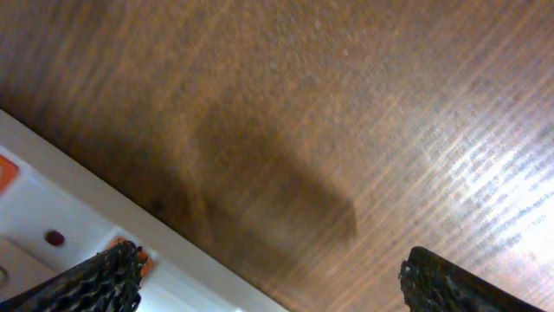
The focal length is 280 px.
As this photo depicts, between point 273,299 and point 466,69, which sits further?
point 273,299

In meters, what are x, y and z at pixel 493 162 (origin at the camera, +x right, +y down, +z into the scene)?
(0.085, 0.003, 0.108)

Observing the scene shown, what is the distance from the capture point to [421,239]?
11.6 centimetres

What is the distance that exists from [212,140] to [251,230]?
40 millimetres

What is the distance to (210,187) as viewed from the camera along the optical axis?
11.4 cm

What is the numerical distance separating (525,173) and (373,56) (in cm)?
7.6

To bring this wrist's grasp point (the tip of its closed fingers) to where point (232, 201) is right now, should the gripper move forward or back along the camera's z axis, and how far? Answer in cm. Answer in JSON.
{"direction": "forward", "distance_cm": 2.0}

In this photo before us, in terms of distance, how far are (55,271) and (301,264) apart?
0.091m

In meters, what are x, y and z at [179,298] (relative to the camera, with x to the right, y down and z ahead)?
(-0.034, 0.051, 0.100)

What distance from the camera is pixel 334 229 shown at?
0.116m

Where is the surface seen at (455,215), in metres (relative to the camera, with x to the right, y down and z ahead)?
(0.074, 0.025, 0.113)

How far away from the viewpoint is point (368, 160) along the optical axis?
0.109 m

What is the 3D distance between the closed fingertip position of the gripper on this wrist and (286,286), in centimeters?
3.7

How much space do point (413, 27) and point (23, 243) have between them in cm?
15.4

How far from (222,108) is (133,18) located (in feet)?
0.149

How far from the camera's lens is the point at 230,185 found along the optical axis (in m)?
0.113

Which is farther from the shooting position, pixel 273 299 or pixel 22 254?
pixel 273 299

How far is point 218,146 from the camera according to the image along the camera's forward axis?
11.0 centimetres

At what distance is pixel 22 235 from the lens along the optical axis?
9.5cm

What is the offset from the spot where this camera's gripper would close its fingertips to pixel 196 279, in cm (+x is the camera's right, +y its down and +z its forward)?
(-2.8, 1.1, 0.8)

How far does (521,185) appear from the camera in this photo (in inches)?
4.30

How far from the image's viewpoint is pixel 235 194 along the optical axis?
0.114 m

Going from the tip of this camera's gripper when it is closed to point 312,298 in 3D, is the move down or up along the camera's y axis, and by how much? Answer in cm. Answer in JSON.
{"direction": "down", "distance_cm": 2.9}

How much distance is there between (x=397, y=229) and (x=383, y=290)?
0.098 feet

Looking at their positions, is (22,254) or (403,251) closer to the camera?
(22,254)
